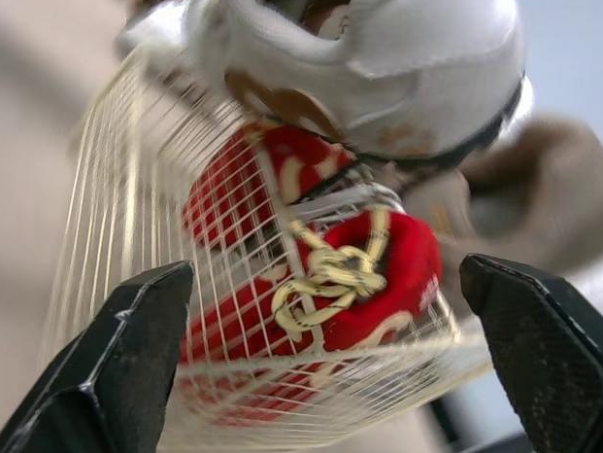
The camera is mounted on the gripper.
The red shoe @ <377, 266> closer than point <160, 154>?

yes

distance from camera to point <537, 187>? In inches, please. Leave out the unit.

6.7

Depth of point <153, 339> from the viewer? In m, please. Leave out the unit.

0.074

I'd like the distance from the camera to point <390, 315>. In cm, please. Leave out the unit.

15.7

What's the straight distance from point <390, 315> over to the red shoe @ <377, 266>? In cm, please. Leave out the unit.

2.1

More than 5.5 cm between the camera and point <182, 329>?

yes

